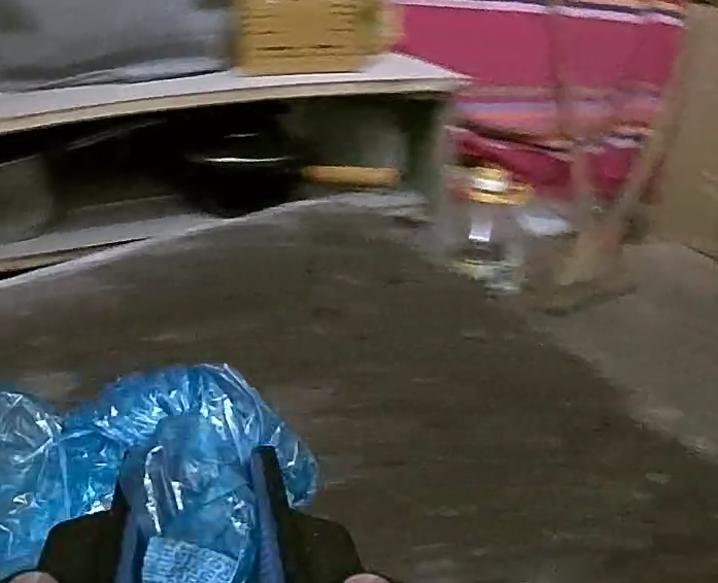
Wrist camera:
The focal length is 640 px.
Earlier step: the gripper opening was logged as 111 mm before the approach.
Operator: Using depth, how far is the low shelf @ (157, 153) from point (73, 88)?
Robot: roughly 7 in
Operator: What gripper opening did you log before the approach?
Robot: 111 mm
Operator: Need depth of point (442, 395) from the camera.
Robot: Estimated at 13 in.
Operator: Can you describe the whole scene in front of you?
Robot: A dark, worn-looking surface stretches out ahead, with shiny crinkled plastic in the foreground near my jaws. Behind it is a low shelf with a dark round item and a light wooden handle inside, and a yellowish-brown box on top. A clear container with a gold-coloured lid stands near a striped pink cloth, and the view is somewhat blurred.
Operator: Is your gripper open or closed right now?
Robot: Partly open, with something between the jaws
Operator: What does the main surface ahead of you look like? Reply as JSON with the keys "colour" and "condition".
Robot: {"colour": "dark greyish brown", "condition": "worn-looking"}
